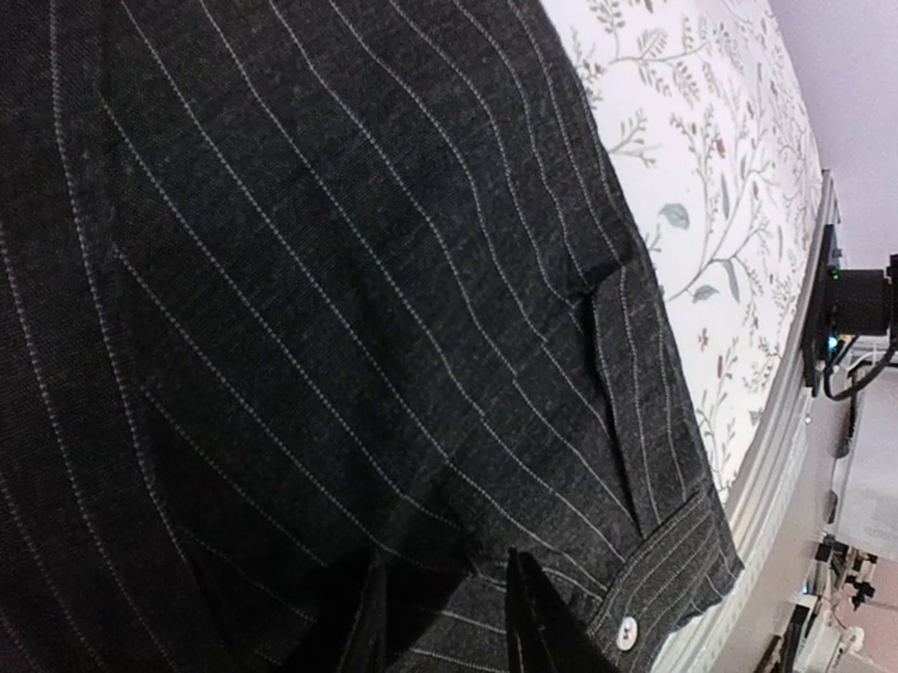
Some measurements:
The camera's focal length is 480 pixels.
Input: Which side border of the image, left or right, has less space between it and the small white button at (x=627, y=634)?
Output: right
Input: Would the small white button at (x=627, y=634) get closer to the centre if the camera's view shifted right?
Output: yes
